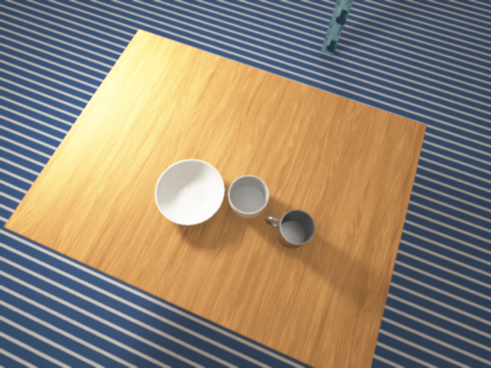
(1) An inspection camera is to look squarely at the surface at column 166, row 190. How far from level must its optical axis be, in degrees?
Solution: 48
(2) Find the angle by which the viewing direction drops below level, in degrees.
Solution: 70
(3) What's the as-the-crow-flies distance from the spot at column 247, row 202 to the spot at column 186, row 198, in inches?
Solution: 6.8
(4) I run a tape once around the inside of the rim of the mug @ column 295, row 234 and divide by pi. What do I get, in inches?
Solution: 3.2
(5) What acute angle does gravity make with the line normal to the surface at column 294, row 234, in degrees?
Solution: 0
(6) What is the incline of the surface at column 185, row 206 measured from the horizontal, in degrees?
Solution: 3
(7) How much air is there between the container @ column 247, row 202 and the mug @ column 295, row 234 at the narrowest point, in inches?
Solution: 0.8
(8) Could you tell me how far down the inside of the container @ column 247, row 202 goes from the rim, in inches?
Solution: 2.6
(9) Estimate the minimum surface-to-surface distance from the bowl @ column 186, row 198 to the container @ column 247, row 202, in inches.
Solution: 0.5
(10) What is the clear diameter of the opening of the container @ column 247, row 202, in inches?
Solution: 4.0
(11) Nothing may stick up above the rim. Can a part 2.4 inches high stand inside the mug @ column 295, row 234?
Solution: Yes
